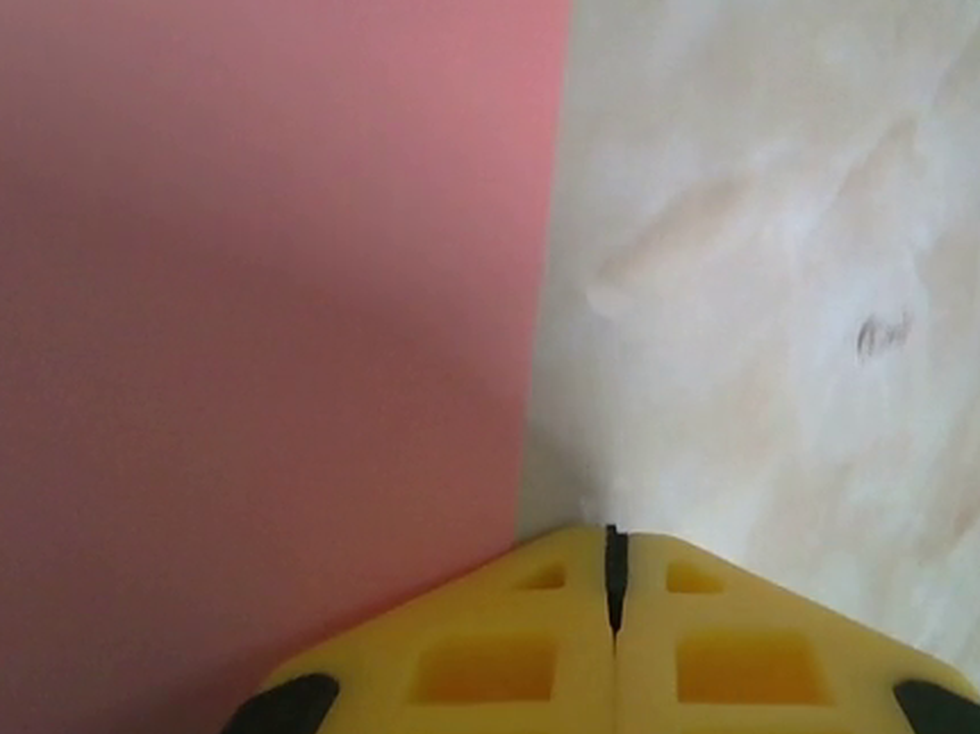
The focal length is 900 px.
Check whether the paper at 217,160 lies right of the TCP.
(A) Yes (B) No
B
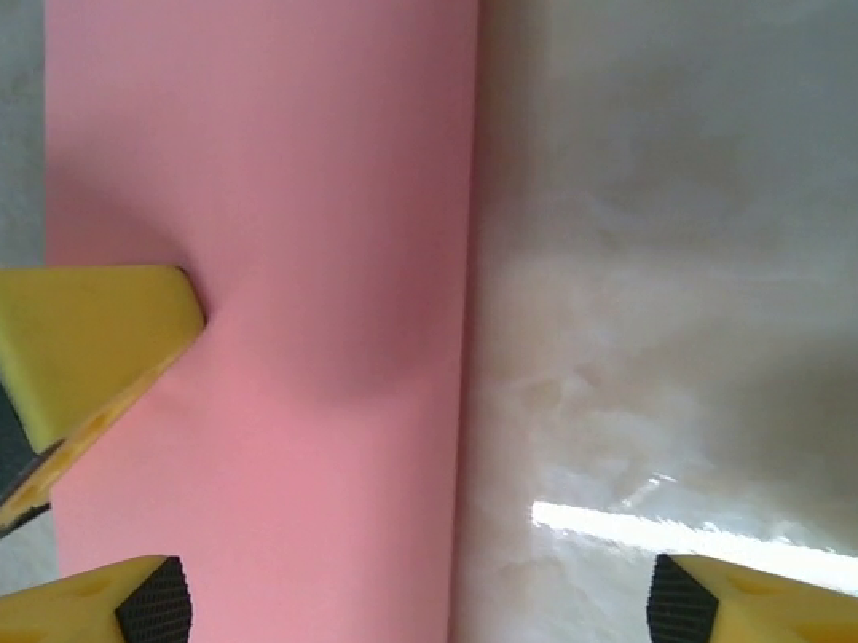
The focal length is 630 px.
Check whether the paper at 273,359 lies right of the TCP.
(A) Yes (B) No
B
